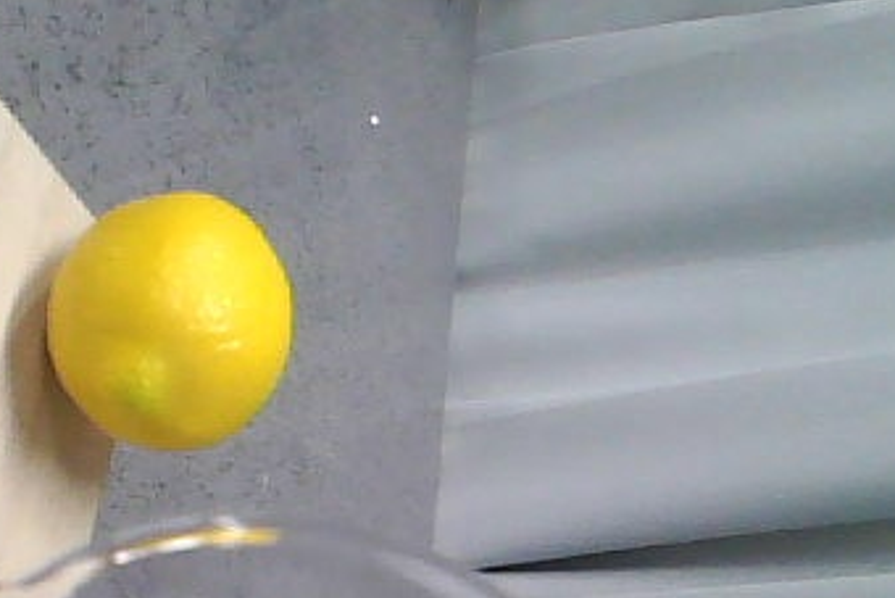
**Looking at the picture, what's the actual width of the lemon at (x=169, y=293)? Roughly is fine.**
roughly 64 millimetres

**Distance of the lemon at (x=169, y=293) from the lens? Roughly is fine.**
roughly 317 millimetres

